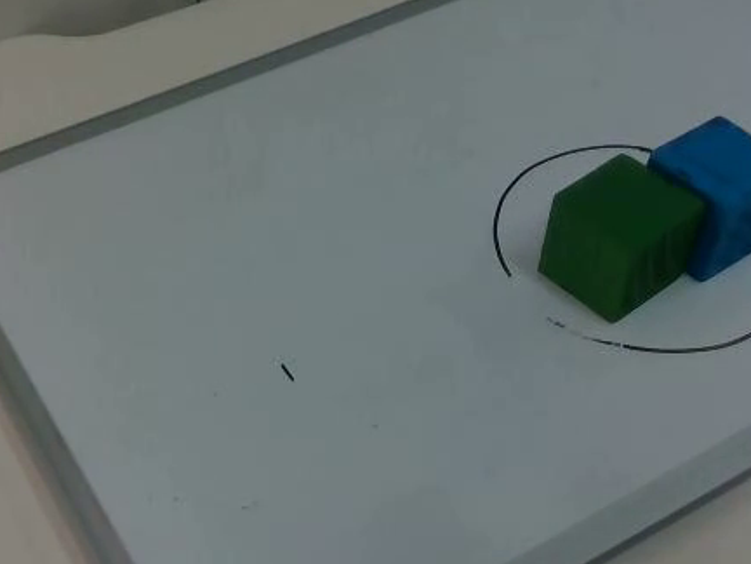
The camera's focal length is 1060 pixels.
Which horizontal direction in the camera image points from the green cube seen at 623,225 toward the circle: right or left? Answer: right
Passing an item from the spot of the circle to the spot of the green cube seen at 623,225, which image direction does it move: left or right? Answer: left
